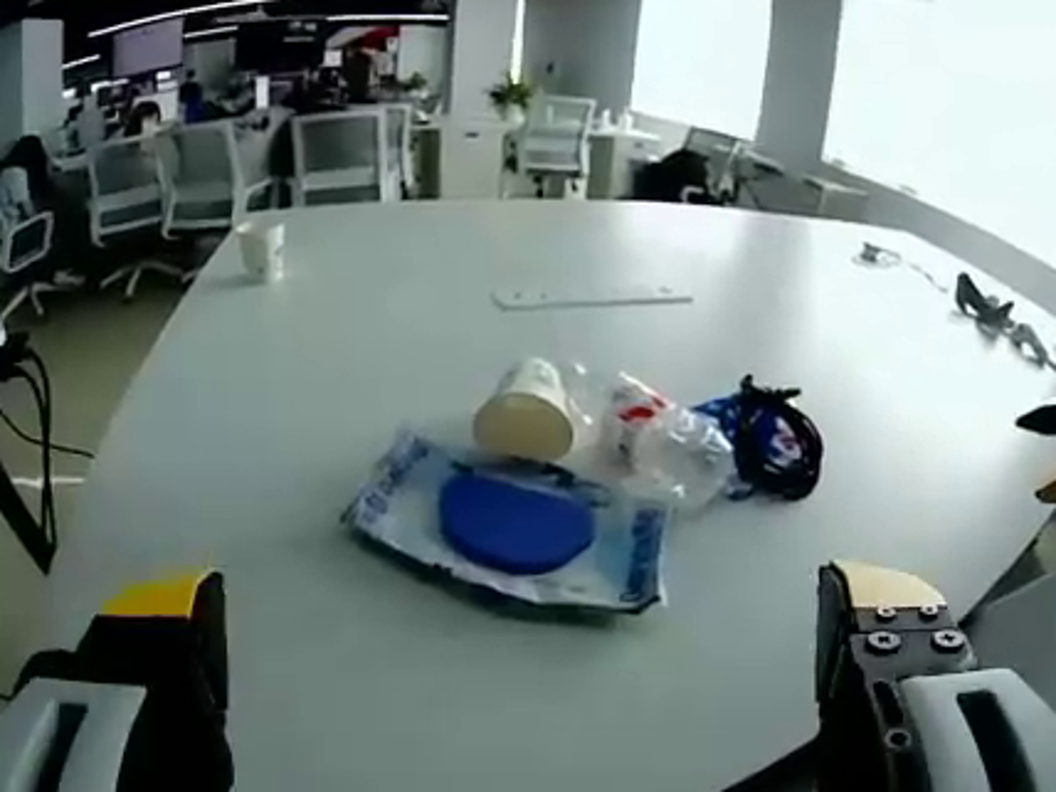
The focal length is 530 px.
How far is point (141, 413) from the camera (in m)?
0.42
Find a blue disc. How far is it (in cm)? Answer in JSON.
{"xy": [511, 529], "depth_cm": 33.6}
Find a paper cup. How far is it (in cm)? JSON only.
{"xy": [521, 423], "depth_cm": 38.9}
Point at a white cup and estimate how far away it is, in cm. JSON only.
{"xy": [260, 238], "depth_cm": 66.4}
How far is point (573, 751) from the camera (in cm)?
21.2
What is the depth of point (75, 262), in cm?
222.3
